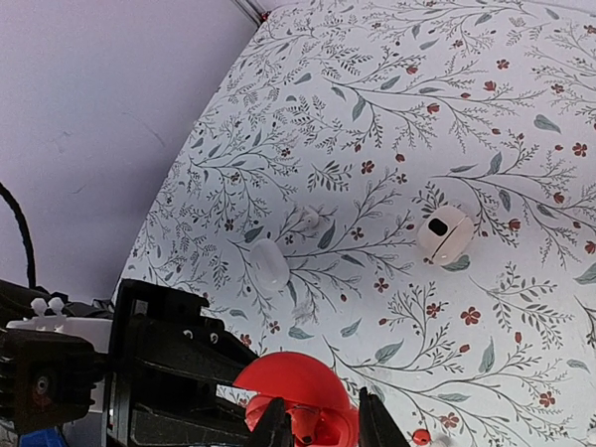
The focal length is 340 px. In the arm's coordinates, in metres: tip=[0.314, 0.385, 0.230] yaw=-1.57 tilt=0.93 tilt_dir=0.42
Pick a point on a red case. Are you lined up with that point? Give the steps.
Red case: at (298, 397)
Where the gripper would land if it went straight down: (346, 403)
Gap right in the picture ≈ -0.013 m
Gap up in the picture ≈ 0.002 m
Picture right, in the arm's axes = (cos(yaw), sin(yaw)) = (cos(-1.57), sin(-1.57)) = (0.001, -1.000)
Picture up, in the arm's axes = (-sin(yaw), cos(yaw)) = (1.000, 0.001)
Move = gap right × picture right + gap up × picture up = -0.013 × (0.001, -1.000) + 0.002 × (1.000, 0.001) = (0.002, 0.013) m
Goal = tip + move = (0.314, 0.385) + (0.002, 0.013) = (0.316, 0.398) m
Distance to move = √(0.002² + 0.013²) = 0.013 m
Lined up (within 0.02 m)? 0.013 < 0.02, so yes
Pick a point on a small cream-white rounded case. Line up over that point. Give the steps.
Small cream-white rounded case: at (444, 234)
Where the gripper would land if it went straight down: (346, 403)
Gap right in the picture ≈ 0.019 m
Gap up in the picture ≈ 0.120 m
Picture right, in the arm's axes = (cos(yaw), sin(yaw)) = (cos(-1.57), sin(-1.57)) = (0.001, -1.000)
Picture up, in the arm's axes = (-sin(yaw), cos(yaw)) = (1.000, 0.001)
Move = gap right × picture right + gap up × picture up = 0.019 × (0.001, -1.000) + 0.120 × (1.000, 0.001) = (0.120, -0.019) m
Goal = tip + move = (0.314, 0.385) + (0.120, -0.019) = (0.434, 0.366) m
Distance to move = √(0.120² + (-0.019)²) = 0.121 m
Lined up to begin with (within 0.02 m)? 0.121 ≥ 0.02, so no
